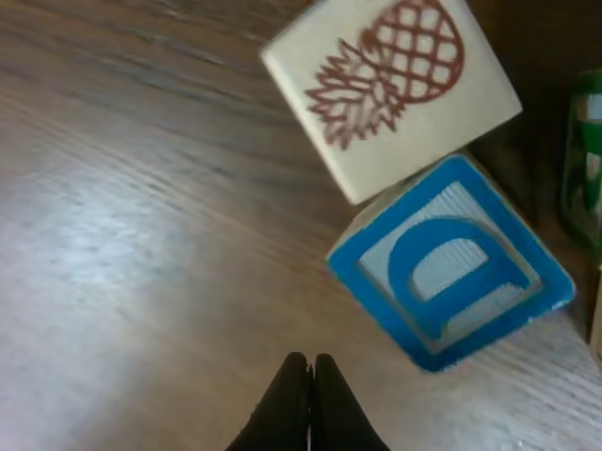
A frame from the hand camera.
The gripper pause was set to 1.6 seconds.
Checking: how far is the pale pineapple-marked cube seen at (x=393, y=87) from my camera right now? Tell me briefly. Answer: I'd estimate 2.5 inches.
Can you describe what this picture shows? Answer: A dark gripper tip points toward a brown wood-grain surface holding a pale cube with a reddish-brown pineapple design, a blue-faced letter block, and a shiny green object at the right edge.
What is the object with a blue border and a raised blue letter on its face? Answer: A letter block
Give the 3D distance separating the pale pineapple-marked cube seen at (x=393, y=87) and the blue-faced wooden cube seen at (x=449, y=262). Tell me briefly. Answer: Around 1.2 inches, point to point.
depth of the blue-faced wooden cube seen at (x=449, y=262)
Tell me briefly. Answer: 2.7 inches.
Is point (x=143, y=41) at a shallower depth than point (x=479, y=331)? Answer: No
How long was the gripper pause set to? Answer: The gripper pause was set to 1.6 seconds.
